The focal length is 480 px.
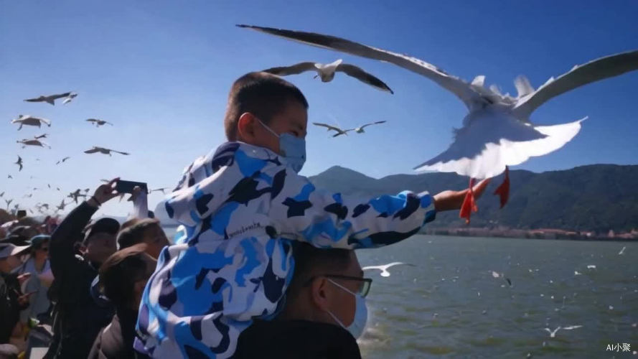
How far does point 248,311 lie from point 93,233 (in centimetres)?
352

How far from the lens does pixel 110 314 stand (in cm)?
381

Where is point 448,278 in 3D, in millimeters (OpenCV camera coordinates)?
(10910, 8334, 40906)

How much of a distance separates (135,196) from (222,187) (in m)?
2.85

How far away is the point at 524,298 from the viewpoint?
3030 centimetres

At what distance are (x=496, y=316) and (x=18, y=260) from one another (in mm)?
22700

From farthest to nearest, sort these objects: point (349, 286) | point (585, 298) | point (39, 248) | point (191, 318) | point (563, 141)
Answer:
1. point (585, 298)
2. point (39, 248)
3. point (349, 286)
4. point (191, 318)
5. point (563, 141)

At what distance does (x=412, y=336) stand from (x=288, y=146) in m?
18.8

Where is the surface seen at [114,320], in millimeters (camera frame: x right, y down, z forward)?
(-1182, 815, 2799)

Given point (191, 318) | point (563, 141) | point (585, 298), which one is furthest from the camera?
point (585, 298)

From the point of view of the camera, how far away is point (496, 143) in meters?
1.56

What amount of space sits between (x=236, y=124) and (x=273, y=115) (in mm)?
193

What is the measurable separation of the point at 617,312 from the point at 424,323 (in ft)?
40.6

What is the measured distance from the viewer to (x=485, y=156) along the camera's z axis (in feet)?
4.98

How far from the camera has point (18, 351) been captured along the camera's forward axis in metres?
4.25

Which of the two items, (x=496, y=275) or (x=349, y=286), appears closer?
(x=349, y=286)

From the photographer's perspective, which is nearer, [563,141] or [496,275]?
[563,141]

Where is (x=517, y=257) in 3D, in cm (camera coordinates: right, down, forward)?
(3047, 1198, 7450)

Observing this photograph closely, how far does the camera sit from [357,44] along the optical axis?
78.0 inches

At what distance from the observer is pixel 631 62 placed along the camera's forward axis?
1.65 m

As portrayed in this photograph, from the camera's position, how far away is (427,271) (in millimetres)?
48781

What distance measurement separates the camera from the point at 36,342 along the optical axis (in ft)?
21.8
